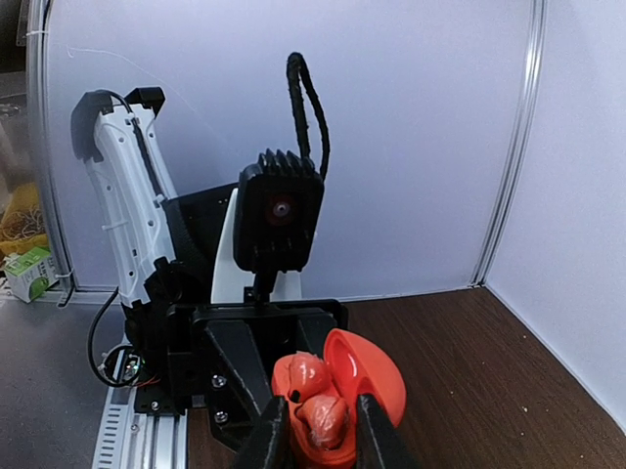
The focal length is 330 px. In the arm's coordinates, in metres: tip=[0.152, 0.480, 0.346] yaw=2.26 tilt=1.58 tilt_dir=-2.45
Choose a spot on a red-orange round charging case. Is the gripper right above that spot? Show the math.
Red-orange round charging case: pixel (362, 368)
Spot straight below the gripper: (323, 410)
Error right in the picture ≈ 0.012 m
Error up in the picture ≈ 0.012 m
Picture right, in the arm's axes = (cos(yaw), sin(yaw)) = (cos(2.26), sin(2.26)) = (-0.636, 0.772)
Picture up, in the arm's axes = (-sin(yaw), cos(yaw)) = (-0.772, -0.636)
Move = error right · picture right + error up · picture up = 0.012 · (-0.636, 0.772) + 0.012 · (-0.772, -0.636) = (-0.017, 0.002) m
Goal = tip + move = (0.152, 0.480) + (-0.017, 0.002) = (0.135, 0.482) m
Length of the move = √((-0.017)² + 0.002²) = 0.017 m
Lined up (within 0.02 m)? 0.017 < 0.02, so yes
